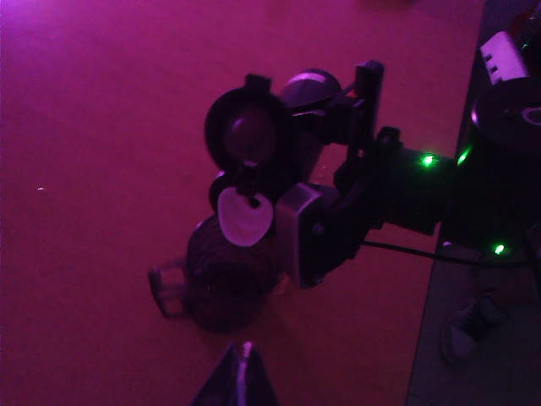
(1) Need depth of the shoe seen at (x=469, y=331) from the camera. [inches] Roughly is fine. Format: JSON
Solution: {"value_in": 47}
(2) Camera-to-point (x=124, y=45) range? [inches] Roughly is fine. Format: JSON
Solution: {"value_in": 22}
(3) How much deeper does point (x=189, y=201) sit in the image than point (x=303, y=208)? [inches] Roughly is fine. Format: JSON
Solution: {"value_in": 8}
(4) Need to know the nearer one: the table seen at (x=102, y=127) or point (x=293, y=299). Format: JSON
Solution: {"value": "point (x=293, y=299)"}
